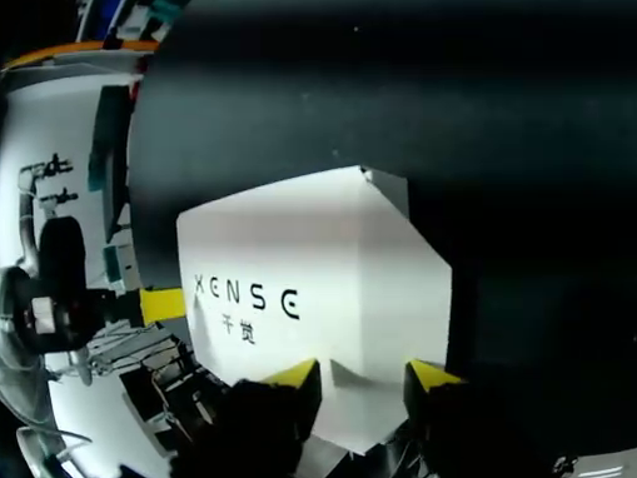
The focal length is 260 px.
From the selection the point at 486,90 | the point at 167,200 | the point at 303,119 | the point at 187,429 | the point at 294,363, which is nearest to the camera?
the point at 486,90

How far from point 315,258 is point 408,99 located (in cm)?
9.6

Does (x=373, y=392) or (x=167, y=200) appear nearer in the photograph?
(x=373, y=392)

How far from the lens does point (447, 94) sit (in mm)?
106

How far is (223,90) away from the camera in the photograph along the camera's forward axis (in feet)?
0.749

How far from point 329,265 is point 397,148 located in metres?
0.070

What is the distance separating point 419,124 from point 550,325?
12.2 centimetres

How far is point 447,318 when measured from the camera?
0.295ft

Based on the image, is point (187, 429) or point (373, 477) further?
point (187, 429)

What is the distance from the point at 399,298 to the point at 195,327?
0.650ft

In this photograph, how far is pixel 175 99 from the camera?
32.0 centimetres

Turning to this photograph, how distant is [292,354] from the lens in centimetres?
12.6

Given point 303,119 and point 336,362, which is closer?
point 336,362

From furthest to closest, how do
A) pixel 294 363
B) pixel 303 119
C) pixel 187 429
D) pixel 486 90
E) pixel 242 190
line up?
pixel 187 429 > pixel 242 190 > pixel 303 119 > pixel 294 363 > pixel 486 90

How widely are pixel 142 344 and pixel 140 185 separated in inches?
57.73

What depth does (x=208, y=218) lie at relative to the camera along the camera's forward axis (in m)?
0.184

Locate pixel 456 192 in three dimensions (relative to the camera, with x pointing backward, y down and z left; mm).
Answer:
(-111, -24, -64)

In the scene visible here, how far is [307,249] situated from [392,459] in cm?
104.4

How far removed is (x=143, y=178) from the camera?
1.492 feet

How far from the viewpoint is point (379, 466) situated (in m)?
0.726

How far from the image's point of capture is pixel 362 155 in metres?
0.141

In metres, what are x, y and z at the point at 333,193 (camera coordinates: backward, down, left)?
(-0.114, -0.020, -0.006)

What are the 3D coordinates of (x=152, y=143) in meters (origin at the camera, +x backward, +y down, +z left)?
(-0.405, -0.186, 0.324)
